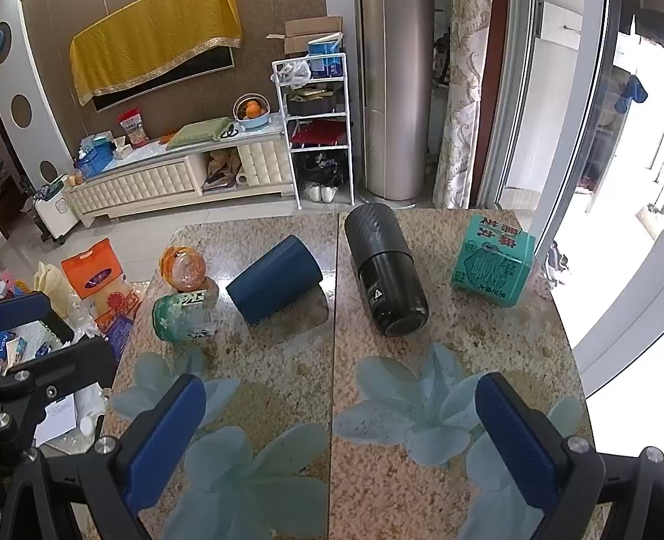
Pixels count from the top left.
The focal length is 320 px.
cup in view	Yes.
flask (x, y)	(387,275)
